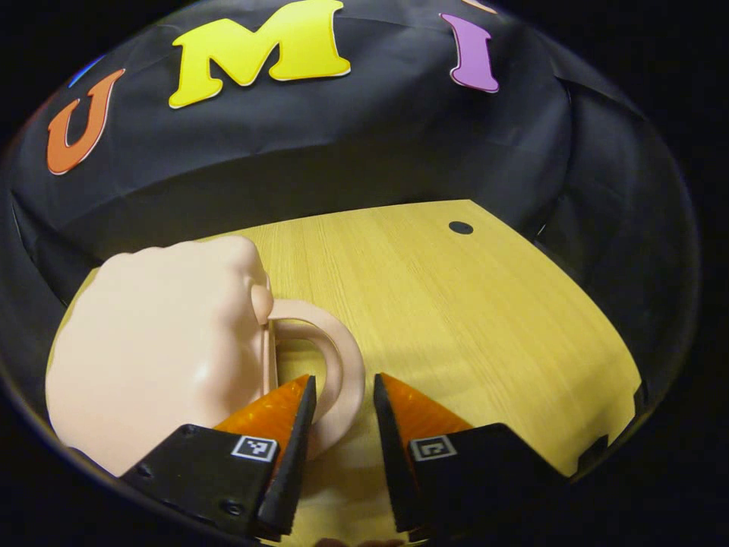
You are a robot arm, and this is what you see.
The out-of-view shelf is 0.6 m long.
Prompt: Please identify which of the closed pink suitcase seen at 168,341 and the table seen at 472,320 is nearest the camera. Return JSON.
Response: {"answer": "closed pink suitcase"}

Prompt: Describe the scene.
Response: A two-fingered gripper with orange and black jaws reaches toward a pale pink object with wavy edges and a curved handle. The object rests on a light wood-grain surface. Behind it, colorful letters are fixed to a black fabric backdrop.

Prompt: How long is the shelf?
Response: The shelf is 0.6 m long.

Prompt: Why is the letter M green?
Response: The letter M is actually yellow, not green.

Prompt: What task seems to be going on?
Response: Gripping an object's handle

